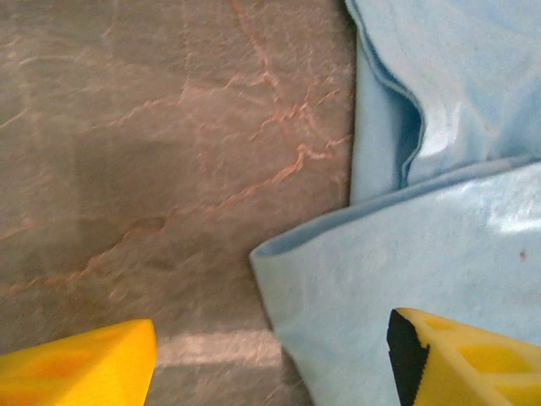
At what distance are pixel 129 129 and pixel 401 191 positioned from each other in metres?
0.102

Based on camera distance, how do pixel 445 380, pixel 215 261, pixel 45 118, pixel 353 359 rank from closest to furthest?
1. pixel 445 380
2. pixel 45 118
3. pixel 215 261
4. pixel 353 359

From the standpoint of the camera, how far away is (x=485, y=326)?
6.29 inches

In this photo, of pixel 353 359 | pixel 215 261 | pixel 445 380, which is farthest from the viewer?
pixel 353 359

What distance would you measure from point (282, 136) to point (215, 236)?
42mm

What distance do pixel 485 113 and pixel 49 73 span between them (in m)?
0.164

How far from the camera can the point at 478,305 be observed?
6.16 inches

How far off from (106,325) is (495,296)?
0.558 ft

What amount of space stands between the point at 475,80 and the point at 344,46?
0.064 metres

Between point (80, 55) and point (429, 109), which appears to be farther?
point (429, 109)

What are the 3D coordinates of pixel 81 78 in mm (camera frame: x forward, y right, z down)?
(94, -53, -36)

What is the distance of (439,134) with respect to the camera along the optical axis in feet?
0.417

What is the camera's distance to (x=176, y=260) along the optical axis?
108 mm

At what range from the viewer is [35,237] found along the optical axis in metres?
0.093

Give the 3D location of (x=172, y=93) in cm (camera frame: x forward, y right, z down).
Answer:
(10.4, -2.9, -3.4)

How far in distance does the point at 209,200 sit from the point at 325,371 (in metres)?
0.085

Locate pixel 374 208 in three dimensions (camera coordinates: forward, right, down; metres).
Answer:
(0.129, 0.042, 0.002)

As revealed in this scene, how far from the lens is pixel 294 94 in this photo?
11.9cm

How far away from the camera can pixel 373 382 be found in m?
0.144

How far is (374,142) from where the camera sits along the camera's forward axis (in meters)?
0.132

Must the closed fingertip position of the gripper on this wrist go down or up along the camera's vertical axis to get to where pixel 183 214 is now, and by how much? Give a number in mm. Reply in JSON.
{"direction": "up", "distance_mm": 31}

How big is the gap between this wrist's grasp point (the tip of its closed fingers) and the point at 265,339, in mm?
33

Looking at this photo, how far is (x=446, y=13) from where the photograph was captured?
0.466 ft

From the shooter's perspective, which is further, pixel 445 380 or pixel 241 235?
pixel 241 235

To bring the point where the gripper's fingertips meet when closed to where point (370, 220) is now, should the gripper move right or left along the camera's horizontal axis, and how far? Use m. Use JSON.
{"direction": "right", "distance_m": 0.039}

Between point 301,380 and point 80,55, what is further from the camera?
point 301,380

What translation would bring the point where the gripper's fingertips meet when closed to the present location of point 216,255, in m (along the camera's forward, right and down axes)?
(0.020, -0.018, -0.017)
